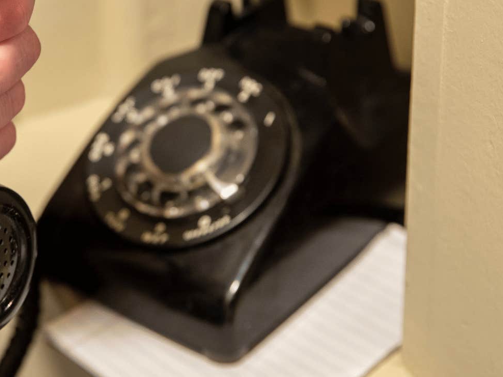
> Give the depth of the rotary dial relative to the camera. (Unit: cm) A rough figure will do.
62 cm
> From where this photo was taken, how far away is the spot at column 420, row 198, in cm? A rough figure will do.
51 cm
> the depth at the spot at column 21, row 261, in cm? A rough figure will do.
51 cm
> Would the spot at column 313, row 200 be more than 25 cm from the camera in this shot?
yes
> How far is the spot at column 265, row 91 from where the picture was taken, in cm? A rough figure will do.
64 cm
